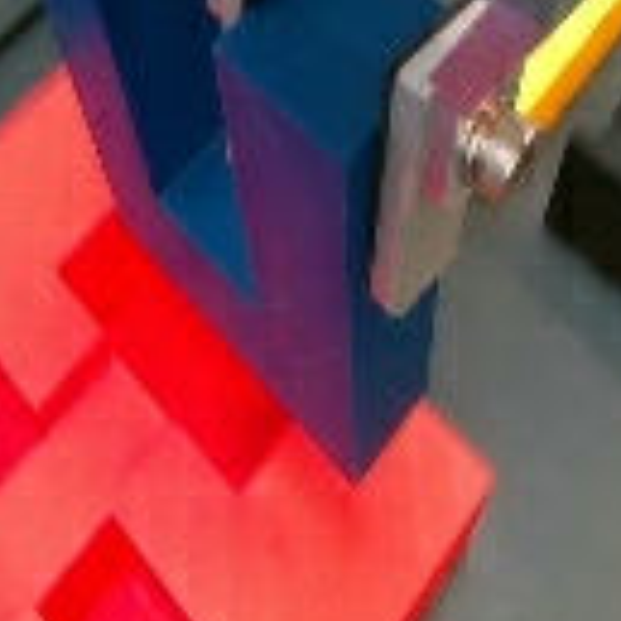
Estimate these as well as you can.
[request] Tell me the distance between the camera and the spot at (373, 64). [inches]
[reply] 5.1 inches.
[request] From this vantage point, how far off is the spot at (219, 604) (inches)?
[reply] 9.7 inches.
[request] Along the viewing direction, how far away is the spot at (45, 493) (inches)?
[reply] 10.7 inches.
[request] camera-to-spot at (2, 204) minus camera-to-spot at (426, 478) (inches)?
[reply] 1.9 inches.
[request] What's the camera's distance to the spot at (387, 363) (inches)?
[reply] 6.9 inches.
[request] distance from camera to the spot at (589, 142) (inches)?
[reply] 12.8 inches.
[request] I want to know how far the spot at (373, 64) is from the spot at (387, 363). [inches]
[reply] 2.5 inches.
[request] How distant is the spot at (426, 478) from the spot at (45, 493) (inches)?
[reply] 5.4 inches.
